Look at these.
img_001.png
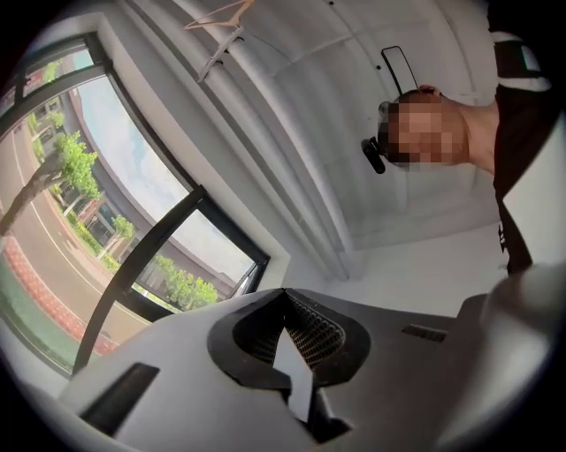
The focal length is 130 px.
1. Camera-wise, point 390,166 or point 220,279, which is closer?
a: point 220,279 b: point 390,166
a
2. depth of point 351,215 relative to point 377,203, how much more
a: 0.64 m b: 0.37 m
b
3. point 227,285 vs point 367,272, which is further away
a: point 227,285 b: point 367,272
b
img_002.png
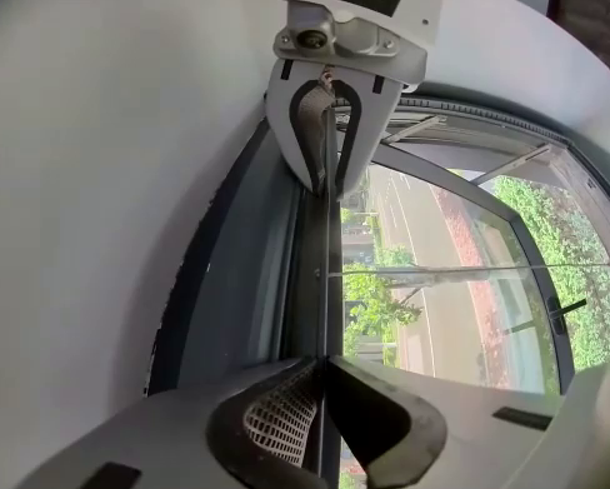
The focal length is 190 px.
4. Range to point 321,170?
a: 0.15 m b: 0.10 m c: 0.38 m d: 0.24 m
a
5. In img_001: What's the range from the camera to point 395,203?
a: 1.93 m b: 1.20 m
a
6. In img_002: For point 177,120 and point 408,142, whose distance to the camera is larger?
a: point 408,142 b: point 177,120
a
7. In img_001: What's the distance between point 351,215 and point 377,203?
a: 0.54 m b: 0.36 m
a
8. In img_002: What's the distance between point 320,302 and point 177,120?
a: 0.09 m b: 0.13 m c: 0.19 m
c
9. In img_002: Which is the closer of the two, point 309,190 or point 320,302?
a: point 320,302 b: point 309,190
a
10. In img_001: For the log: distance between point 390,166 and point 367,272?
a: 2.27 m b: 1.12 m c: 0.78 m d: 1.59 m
d
